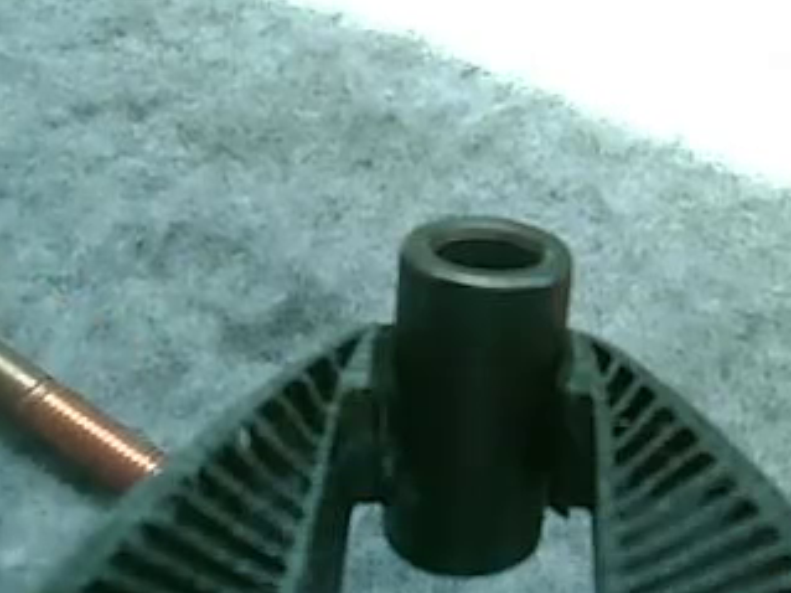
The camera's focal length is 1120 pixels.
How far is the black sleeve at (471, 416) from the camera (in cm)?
12.7
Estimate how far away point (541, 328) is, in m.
0.123
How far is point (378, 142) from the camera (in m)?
0.241
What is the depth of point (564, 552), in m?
0.192
